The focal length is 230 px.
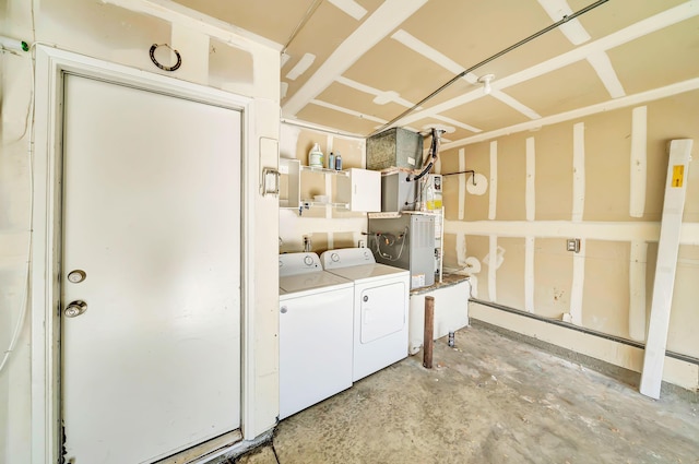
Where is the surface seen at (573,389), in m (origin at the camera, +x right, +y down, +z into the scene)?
(2.01, 1.41, 2.06)

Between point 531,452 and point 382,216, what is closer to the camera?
point 531,452

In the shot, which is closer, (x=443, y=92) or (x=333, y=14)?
(x=333, y=14)

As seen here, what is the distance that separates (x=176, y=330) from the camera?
1347 millimetres

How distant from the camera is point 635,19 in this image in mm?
1281

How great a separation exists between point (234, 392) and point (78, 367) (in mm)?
795

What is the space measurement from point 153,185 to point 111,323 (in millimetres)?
760

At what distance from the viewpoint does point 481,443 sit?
1.55 m

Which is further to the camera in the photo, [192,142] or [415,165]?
[415,165]

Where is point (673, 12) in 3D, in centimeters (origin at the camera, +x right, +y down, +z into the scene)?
(175, -118, 124)

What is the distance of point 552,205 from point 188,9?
361cm

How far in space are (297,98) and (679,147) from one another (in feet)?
10.7

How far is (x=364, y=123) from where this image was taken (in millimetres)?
2752

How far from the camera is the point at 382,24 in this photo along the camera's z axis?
135 cm

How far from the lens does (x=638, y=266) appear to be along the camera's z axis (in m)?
2.12

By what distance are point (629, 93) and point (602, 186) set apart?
0.82 metres

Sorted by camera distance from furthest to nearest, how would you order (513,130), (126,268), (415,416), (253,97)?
(513,130)
(415,416)
(253,97)
(126,268)

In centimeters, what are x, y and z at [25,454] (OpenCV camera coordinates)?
(-143, 99, 102)

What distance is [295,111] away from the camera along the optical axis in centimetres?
244

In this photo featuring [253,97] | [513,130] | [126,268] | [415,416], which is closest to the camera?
[126,268]

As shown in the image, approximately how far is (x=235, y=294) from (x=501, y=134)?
352cm

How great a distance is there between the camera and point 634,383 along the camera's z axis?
6.97 ft

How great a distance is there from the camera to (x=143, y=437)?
128 cm
